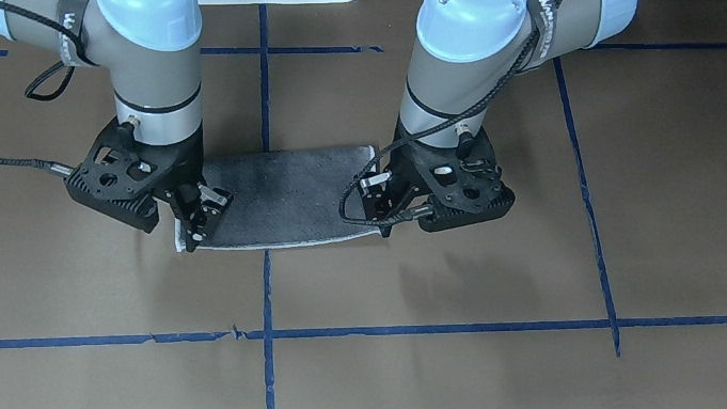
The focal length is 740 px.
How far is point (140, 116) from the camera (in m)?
0.628
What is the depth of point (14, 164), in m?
0.908
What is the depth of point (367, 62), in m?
0.999
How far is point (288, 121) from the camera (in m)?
0.952
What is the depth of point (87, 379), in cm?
80.8
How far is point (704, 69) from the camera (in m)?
1.015
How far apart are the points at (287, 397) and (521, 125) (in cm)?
47.1
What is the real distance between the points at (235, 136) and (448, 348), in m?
0.374
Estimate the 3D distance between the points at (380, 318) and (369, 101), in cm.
29.9
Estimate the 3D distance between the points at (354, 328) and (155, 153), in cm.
31.4
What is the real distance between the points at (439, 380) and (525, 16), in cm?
41.2
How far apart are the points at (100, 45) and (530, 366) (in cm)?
56.5
